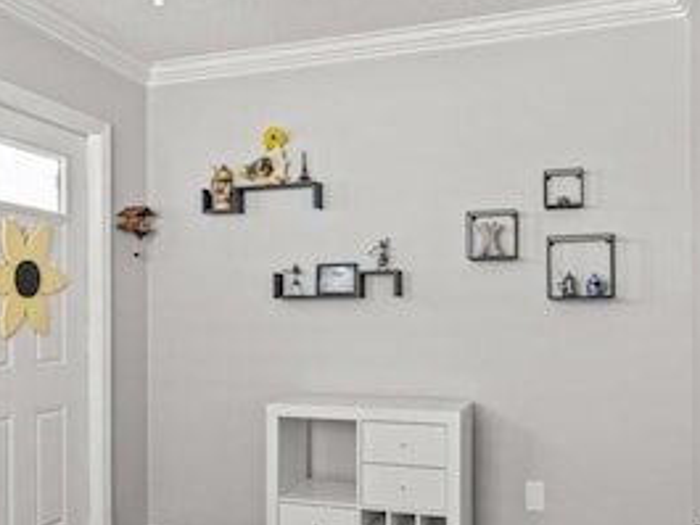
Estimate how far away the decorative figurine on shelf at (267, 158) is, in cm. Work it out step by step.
Edge pixels: (270, 125), (269, 185)
Actual span: about 29.8 cm
Apparent span = sqrt((270 - 269)^2 + (185 - 125)^2) = 60 px
Focal length: about 800 px
Distance = focal length * actual span / apparent span = 800 * 29.8 / 60 = 397.3 cm
